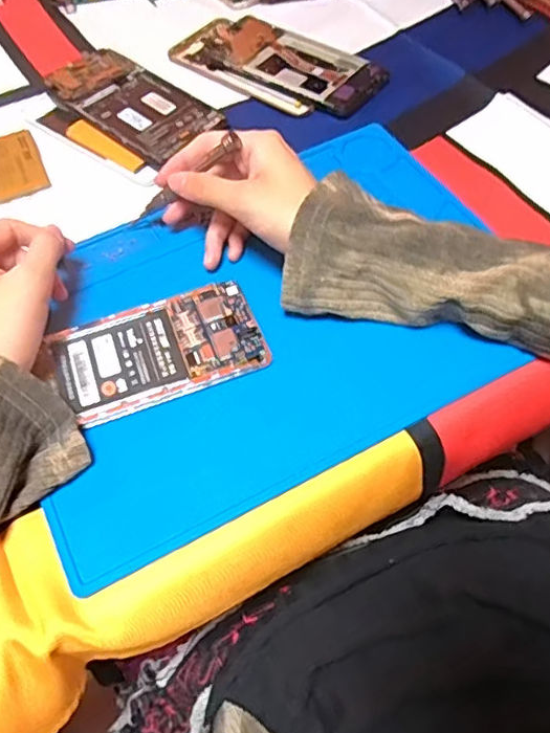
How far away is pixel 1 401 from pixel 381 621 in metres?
0.236

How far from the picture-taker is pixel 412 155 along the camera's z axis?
45.5 centimetres

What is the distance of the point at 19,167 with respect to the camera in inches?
18.03

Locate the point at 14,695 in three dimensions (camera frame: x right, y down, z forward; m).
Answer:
(-0.121, 0.153, 0.278)

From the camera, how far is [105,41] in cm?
57.6

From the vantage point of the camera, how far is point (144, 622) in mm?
300

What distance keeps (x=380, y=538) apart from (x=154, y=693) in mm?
193

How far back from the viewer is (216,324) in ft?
1.213

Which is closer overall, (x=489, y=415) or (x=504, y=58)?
(x=489, y=415)

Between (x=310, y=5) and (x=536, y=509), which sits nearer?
(x=536, y=509)

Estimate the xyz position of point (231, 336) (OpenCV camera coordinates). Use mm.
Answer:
(-26, -18, 363)

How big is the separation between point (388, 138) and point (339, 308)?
0.175m

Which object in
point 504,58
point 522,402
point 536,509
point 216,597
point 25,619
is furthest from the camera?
point 504,58

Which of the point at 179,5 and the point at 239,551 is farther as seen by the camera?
the point at 179,5

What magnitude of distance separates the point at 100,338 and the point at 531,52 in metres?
0.437

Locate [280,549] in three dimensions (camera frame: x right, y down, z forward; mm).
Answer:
(3, 99, 329)

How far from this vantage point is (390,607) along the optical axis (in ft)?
1.121

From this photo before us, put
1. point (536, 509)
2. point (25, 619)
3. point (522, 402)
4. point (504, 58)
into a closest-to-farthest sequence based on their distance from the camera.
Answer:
point (25, 619) < point (522, 402) < point (536, 509) < point (504, 58)

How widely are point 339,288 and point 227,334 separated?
0.233 ft

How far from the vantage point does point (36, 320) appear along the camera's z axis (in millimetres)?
335

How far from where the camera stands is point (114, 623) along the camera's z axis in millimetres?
291

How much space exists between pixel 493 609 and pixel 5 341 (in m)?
0.300

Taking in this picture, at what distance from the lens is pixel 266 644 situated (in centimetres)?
35.1
